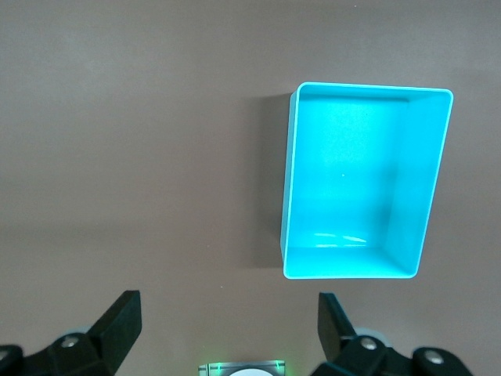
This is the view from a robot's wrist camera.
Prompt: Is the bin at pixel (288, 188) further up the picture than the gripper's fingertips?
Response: Yep

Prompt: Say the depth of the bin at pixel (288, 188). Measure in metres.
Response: ~0.511 m

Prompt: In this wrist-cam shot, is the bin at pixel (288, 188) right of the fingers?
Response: Yep

